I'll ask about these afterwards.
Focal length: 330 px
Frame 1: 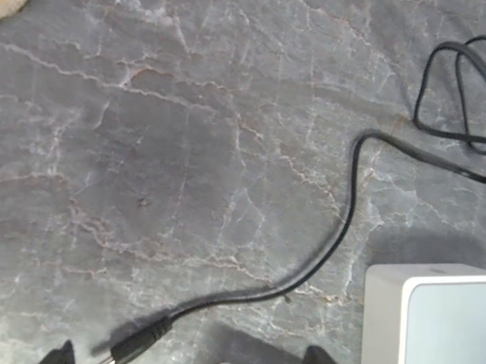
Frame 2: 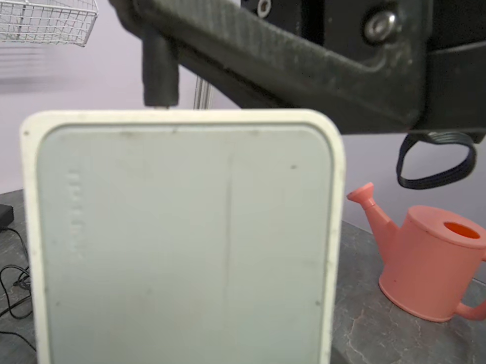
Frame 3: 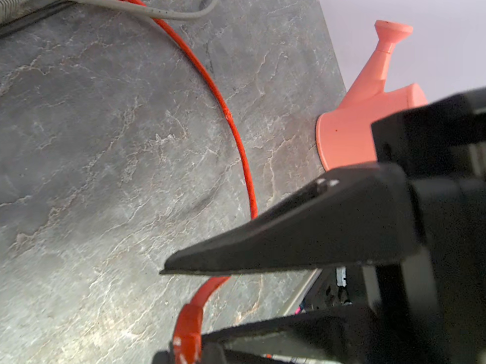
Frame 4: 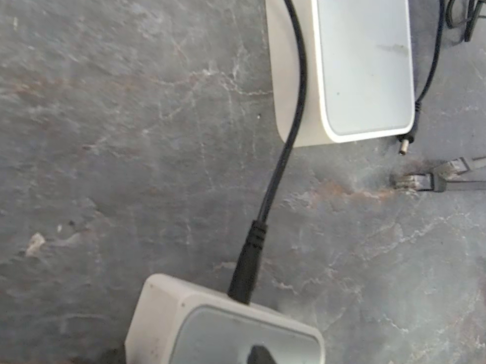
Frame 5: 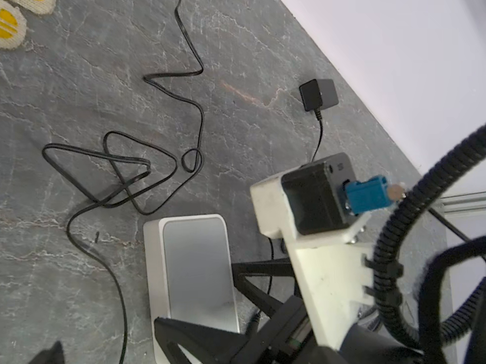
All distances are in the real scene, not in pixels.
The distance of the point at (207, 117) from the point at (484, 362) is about 0.256 m.
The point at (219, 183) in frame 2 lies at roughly 0.078 m from the camera.
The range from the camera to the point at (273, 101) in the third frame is 0.421 m.
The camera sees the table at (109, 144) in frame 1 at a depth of 0.130 m.
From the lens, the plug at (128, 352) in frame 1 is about 0.130 m away.
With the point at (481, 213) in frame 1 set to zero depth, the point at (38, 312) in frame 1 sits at -0.093 m.
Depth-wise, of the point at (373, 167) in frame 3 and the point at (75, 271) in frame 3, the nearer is the point at (373, 167) in frame 3.
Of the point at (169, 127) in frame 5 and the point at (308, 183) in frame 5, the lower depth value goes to the point at (308, 183) in frame 5.
